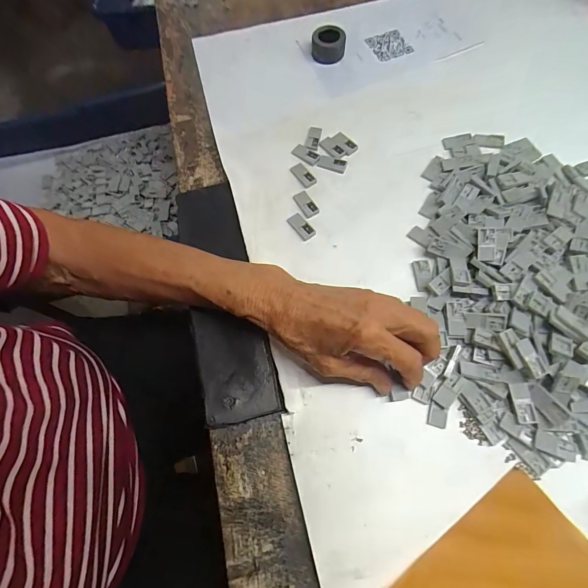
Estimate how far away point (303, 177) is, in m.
0.344
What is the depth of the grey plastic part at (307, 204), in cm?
33.1
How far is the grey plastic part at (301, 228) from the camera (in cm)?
32.2
